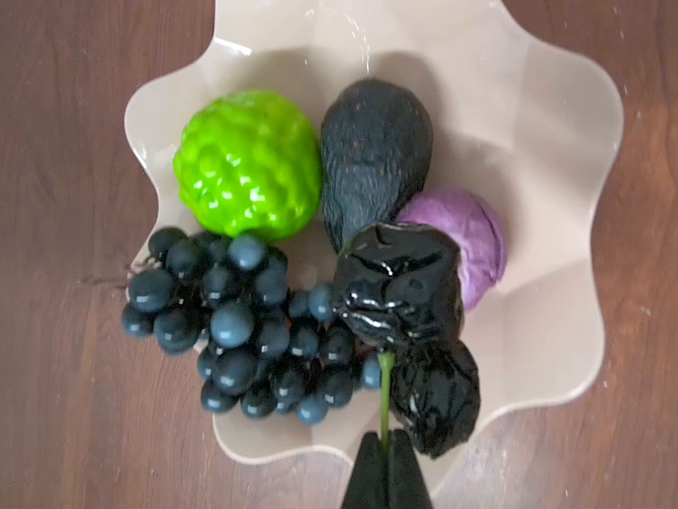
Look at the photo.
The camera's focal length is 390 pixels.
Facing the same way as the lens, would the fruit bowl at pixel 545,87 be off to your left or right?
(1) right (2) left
(1)
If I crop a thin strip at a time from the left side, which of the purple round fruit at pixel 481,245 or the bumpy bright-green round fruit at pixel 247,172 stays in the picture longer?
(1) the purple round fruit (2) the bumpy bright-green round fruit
(1)
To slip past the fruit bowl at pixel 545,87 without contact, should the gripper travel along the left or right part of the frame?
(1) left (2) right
(1)
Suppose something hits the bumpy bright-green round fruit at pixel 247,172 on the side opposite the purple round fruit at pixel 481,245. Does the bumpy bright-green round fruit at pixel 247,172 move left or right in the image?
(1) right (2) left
(1)
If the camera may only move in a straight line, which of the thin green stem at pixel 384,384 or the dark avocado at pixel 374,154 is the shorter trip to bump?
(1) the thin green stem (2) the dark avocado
(1)
